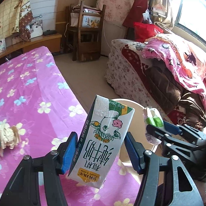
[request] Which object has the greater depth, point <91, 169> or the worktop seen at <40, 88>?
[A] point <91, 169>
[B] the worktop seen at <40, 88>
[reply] B
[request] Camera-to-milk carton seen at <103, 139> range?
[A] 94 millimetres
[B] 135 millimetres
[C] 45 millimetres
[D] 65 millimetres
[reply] A
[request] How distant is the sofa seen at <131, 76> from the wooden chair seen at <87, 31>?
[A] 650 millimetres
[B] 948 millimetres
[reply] B
